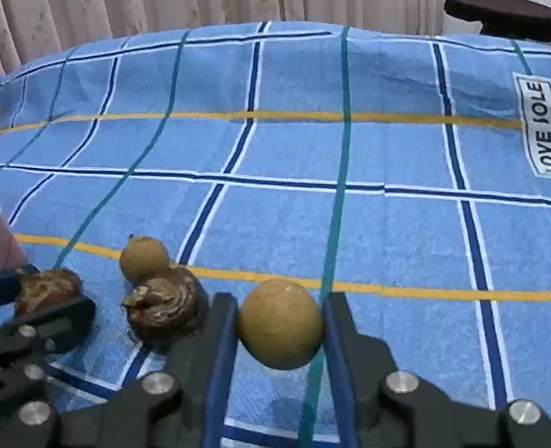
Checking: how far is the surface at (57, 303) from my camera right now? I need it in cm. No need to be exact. 17cm, roughly.
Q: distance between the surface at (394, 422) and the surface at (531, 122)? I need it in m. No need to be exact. About 0.28m apart.
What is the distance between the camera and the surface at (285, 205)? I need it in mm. It's roughly 243mm from the lens.
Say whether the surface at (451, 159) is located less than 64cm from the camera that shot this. Yep
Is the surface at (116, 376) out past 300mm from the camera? Nope
